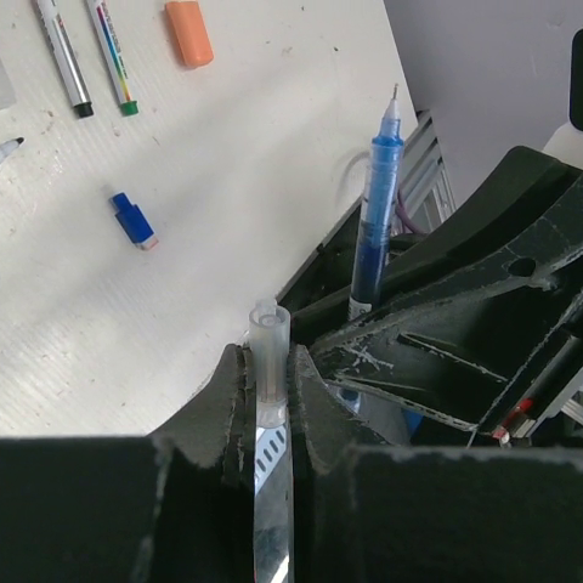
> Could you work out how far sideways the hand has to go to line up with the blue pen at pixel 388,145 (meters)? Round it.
Lining my fingers up with the blue pen at pixel 388,145 takes a sideways move of 0.03 m right.
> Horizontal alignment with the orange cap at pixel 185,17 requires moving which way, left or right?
Compared with the jaws, the orange cap at pixel 185,17 is off to the left.
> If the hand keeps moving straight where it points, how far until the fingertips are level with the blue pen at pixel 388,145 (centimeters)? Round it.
Along where the gripper points, the separation between its tips and the blue pen at pixel 388,145 is 4 cm.
